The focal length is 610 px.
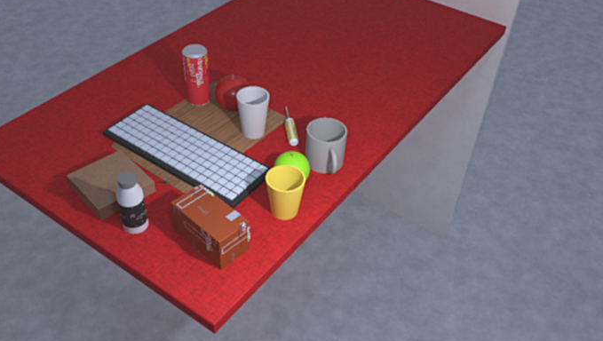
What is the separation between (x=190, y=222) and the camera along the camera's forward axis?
1.04 meters

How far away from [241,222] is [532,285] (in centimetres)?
151.5

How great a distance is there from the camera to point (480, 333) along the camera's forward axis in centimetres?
202.4

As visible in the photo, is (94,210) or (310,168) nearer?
(94,210)

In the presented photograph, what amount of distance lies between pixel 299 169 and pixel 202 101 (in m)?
0.34

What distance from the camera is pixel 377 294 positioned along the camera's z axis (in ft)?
6.96

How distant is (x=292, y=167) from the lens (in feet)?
3.69

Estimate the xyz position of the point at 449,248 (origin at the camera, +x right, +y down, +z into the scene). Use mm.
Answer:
(559, 293, 2294)

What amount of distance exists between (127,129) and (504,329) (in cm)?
143.4

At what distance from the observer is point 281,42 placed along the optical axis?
5.281ft

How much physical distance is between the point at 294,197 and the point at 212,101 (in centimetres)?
41.5

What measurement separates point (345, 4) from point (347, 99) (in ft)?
1.54

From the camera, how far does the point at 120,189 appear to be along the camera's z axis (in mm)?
1037

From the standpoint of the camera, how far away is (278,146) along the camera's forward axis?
51.00 inches

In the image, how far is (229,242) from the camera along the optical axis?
40.14 inches

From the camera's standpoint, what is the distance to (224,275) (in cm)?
103.6

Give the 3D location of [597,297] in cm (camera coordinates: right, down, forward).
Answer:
(104.7, 44.8, 215.7)

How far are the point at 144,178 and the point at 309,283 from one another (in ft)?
3.62

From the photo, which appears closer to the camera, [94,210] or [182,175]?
[94,210]

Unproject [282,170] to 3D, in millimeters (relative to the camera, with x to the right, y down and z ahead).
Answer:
(-35, 1, 1130)
